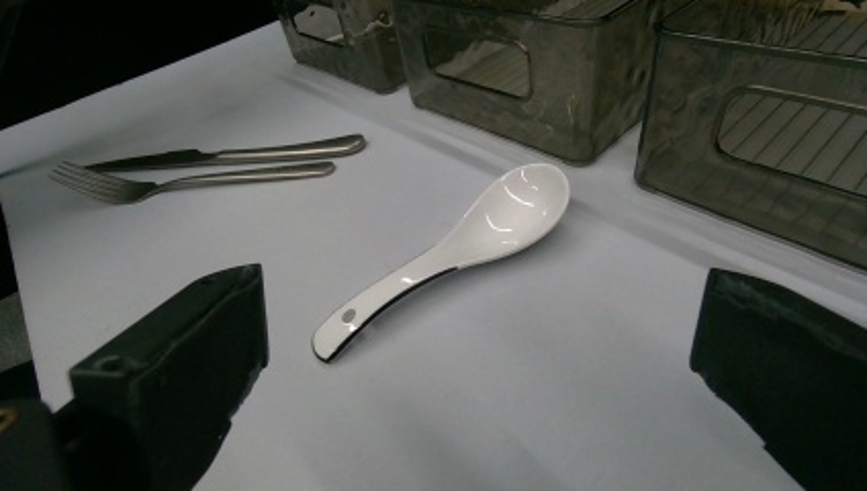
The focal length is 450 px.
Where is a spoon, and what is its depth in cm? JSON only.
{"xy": [516, 211], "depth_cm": 21.1}
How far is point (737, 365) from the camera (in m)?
0.074
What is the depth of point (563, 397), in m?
0.153
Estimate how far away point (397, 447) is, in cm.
15.2
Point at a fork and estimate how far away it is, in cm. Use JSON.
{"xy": [113, 189], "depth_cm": 30.8}
